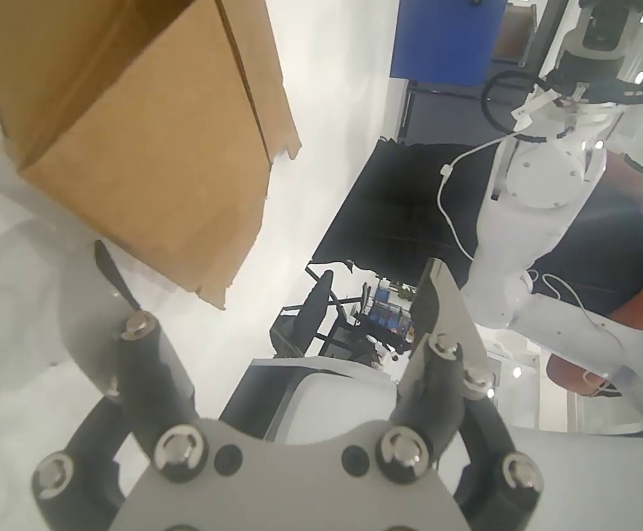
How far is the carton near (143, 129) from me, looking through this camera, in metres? 0.081
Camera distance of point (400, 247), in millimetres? 774
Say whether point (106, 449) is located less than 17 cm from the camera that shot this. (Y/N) Y
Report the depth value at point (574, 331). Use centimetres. 52.3
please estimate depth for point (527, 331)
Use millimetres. 561
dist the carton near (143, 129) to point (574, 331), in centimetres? 66.9
